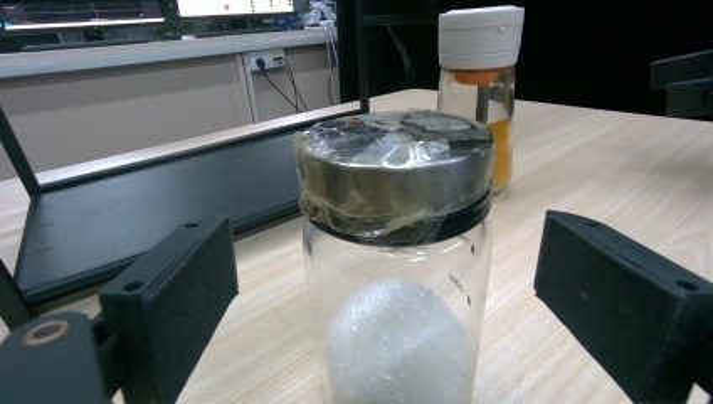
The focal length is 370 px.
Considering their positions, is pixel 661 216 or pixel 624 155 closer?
pixel 661 216

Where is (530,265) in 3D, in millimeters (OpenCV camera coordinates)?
(97, 35, 202)

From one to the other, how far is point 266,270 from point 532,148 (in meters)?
0.298

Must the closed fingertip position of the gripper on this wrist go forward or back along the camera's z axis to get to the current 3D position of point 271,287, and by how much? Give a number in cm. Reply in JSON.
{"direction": "forward", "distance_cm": 8.7}

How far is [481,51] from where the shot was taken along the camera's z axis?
0.223 m

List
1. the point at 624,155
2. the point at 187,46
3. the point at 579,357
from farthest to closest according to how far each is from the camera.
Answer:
the point at 187,46 → the point at 624,155 → the point at 579,357

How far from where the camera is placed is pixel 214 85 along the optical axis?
151.1 cm

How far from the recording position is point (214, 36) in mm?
1718

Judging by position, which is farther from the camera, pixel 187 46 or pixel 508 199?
pixel 187 46

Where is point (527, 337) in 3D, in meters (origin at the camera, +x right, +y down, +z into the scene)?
(0.074, 0.058, 0.157)

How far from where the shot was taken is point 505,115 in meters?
0.250

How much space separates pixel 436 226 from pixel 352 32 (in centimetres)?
144.6

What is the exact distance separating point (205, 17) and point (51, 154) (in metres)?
0.883

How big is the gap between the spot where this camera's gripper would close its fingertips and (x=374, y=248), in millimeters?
31

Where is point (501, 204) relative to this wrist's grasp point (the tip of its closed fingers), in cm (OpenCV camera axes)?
(9.8, -0.6, 15.5)

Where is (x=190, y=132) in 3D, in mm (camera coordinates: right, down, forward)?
(-688, -294, 1521)

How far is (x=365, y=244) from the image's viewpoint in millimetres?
83

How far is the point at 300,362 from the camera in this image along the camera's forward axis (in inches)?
6.02

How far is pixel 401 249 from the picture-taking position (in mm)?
82

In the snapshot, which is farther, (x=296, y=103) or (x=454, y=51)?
(x=296, y=103)

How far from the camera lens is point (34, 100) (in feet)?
3.886

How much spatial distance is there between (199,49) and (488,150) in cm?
155.7

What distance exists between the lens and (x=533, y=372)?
0.141 metres

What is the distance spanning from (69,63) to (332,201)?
4.870ft

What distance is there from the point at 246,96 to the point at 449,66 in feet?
4.979

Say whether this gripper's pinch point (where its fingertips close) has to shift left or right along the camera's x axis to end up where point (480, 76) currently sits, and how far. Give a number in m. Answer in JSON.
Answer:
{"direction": "right", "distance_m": 0.070}

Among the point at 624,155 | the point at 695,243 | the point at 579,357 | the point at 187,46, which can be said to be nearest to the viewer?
the point at 579,357
